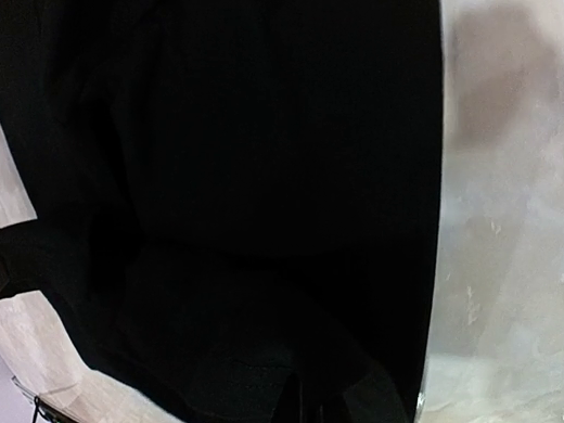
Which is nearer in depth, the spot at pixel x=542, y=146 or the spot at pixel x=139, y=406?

The nearer one is the spot at pixel x=542, y=146.

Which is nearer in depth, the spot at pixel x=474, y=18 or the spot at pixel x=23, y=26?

The nearer one is the spot at pixel x=474, y=18.

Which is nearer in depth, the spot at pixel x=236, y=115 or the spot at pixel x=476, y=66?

The nearer one is the spot at pixel x=476, y=66.

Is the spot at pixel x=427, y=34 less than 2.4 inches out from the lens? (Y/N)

N

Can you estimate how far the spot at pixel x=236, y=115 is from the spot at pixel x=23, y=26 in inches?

That's roughly 5.9 inches.

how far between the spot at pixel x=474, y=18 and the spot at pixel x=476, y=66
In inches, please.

roughly 0.7 inches

